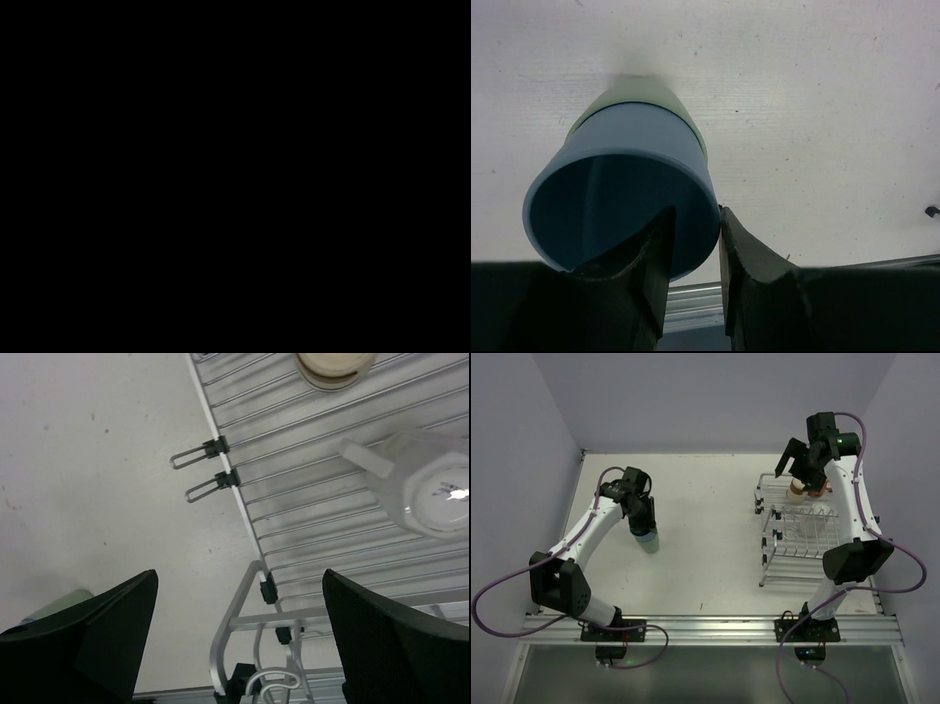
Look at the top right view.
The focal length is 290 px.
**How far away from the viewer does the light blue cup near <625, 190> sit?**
18.6 cm from the camera.

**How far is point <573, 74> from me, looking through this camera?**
I'd say 22.2 cm.

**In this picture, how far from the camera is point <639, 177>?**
19.4 cm, roughly.

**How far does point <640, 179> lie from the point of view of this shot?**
I'd estimate 19.4 cm.

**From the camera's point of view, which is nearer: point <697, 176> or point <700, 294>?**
Should be point <697, 176>.

